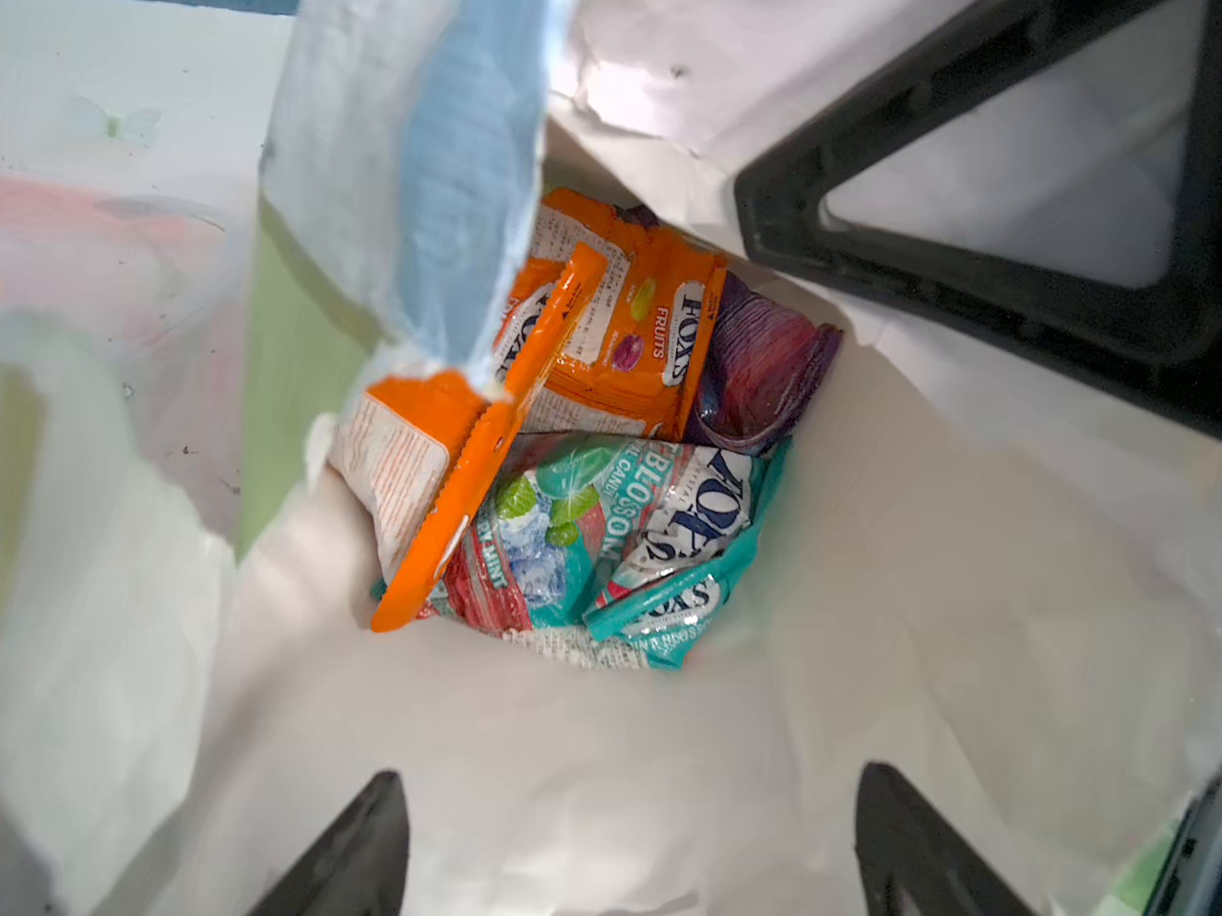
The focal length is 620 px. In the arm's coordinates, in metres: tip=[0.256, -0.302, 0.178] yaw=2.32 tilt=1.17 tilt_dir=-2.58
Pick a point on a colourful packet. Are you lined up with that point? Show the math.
Colourful packet: at (767, 401)
Spot straight below the gripper: (439, 868)
Error right in the image ≈ 0.071 m
Error up in the image ≈ 0.125 m
Image right, in the arm's axes = (cos(yaw), sin(yaw)) = (cos(2.32), sin(2.32)) = (-0.681, 0.732)
Image up, in the arm's axes = (-sin(yaw), cos(yaw)) = (-0.732, -0.681)
Move = error right × image right + error up × image up = 0.071 × (-0.681, 0.732) + 0.125 × (-0.732, -0.681) = (-0.140, -0.033) m
Goal = tip + move = (0.256, -0.302) + (-0.140, -0.033) = (0.116, -0.335) m
Length of the move = √((-0.140)² + (-0.033)²) = 0.144 m
Lined up (within 0.02 m)? 0.144 ≥ 0.02, so no
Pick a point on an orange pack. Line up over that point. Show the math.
Orange pack: at (626, 374)
Spot straight below the gripper: (439, 868)
Error right in the image ≈ 0.019 m
Error up in the image ≈ 0.126 m
Image right, in the arm's axes = (cos(yaw), sin(yaw)) = (cos(2.32), sin(2.32)) = (-0.681, 0.732)
Image up, in the arm's axes = (-sin(yaw), cos(yaw)) = (-0.732, -0.681)
Move = error right × image right + error up × image up = 0.019 × (-0.681, 0.732) + 0.126 × (-0.732, -0.681) = (-0.105, -0.072) m
Goal = tip + move = (0.256, -0.302) + (-0.105, -0.072) = (0.151, -0.374) m
Length of the move = √((-0.105)² + (-0.072)²) = 0.127 m
Lined up to begin with (within 0.02 m)? 0.127 ≥ 0.02, so no
